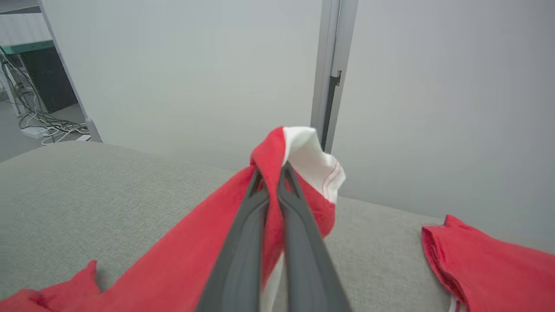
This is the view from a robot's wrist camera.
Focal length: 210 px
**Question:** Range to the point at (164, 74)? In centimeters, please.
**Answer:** 63.5 cm

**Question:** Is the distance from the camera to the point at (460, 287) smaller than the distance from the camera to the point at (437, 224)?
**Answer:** Yes

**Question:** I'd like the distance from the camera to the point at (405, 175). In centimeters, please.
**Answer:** 52.3 cm

